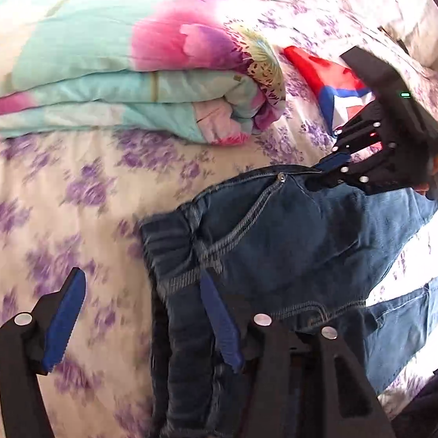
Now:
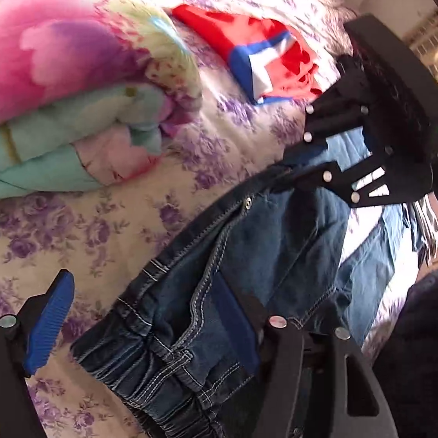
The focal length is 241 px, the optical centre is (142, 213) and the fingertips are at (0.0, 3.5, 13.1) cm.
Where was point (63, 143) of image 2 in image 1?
[188, 100]
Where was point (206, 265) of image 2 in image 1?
[249, 210]
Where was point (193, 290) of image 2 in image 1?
[236, 223]
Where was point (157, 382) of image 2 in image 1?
[187, 278]
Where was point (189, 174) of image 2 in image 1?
[266, 158]
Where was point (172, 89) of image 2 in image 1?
[263, 86]
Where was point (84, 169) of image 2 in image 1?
[196, 123]
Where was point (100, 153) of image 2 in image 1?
[209, 116]
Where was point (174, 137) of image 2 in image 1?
[263, 131]
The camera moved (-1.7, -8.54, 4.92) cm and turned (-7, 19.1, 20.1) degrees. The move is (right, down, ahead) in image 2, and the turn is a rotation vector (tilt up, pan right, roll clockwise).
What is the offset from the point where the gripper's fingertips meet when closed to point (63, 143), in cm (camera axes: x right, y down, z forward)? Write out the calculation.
In image 1: (188, 100)
Lens distortion: too large to triangulate
Depth ≈ 14.1 cm
Right of the camera ≈ -4.9 cm
Down from the camera ≈ -4.4 cm
From the fingertips = (right, down, depth) - fingertips = (-4.9, -4.4, 14.1) - (0.0, 3.5, 13.1) = (-4.9, -7.9, 1.0) cm
Would closing now pinch that exact spot? no
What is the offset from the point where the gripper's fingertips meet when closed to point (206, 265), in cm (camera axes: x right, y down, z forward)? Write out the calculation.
In image 1: (249, 210)
Lens distortion: small
Without the rotation = (249, 210) rotated by (7, -19.1, -20.1) degrees = (153, 161)
Disparity in y = 161 - 265 = -104 px
Pixels from centre = 161 - 213 = -52 px
Depth = (focal length · move down - pixels from centre · move ahead) / disparity = (241 · (-8.54) - (-52) · 4.92) / (-104) = (-2058.14 - (-255.84)) / (-104) = -1802.3 / (-104) = 17.3 cm
Right of the camera ≈ 4.8 cm
Down from the camera ≈ 3.9 cm
From the fingertips = (right, down, depth) - fingertips = (4.8, 3.9, 17.3) - (0.0, 3.5, 13.1) = (4.8, 0.4, 4.2) cm
Would closing now pinch that exact spot? no
